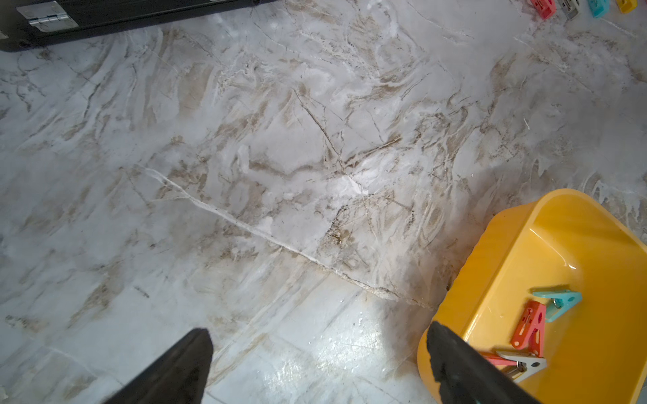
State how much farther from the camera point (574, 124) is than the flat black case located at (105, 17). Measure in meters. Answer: 0.087 m.
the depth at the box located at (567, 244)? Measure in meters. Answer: 0.270 m.
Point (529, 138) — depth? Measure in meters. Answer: 0.298 m.
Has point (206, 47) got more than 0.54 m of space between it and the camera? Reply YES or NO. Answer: NO.
